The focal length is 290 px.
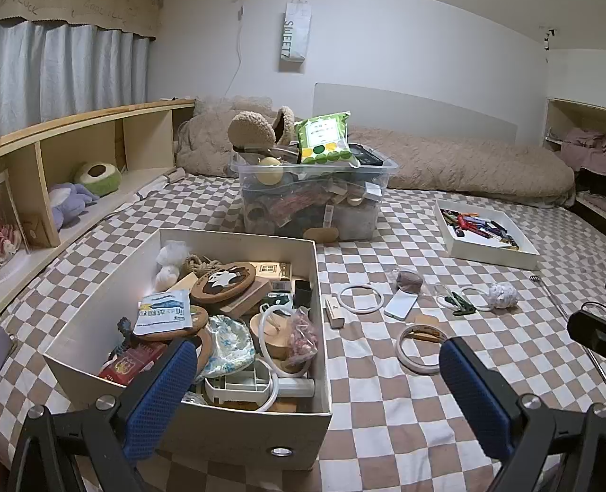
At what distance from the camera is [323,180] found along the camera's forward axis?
620 mm

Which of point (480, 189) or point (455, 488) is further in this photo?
point (480, 189)

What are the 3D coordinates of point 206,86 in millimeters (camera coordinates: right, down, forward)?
(-484, -798, 1238)

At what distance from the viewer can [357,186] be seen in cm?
64.8

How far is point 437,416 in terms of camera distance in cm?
27.7

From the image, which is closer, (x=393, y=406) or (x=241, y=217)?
(x=393, y=406)

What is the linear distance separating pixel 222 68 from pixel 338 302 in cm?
128.9

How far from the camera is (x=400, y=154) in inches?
43.42

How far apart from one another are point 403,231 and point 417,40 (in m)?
1.07

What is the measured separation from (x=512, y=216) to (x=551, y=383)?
2.832 ft

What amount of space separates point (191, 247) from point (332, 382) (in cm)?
29.9

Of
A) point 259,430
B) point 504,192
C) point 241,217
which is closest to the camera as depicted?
point 259,430

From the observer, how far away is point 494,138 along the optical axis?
1282 millimetres

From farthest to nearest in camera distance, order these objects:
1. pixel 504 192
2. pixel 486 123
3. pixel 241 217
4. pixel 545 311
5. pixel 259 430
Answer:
pixel 486 123
pixel 504 192
pixel 241 217
pixel 545 311
pixel 259 430

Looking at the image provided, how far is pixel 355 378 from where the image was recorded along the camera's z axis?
1.120 ft

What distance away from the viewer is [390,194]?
3.445 feet

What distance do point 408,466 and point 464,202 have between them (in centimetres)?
102.5

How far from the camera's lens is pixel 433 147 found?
1.10 metres

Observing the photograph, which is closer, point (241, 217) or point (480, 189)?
point (241, 217)

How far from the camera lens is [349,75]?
3.962 feet

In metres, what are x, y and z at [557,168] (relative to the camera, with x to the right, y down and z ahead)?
(1.249, -0.405, 0.990)

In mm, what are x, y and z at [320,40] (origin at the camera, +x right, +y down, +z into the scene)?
(73, -978, 1127)

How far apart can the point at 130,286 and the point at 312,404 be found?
0.28 meters
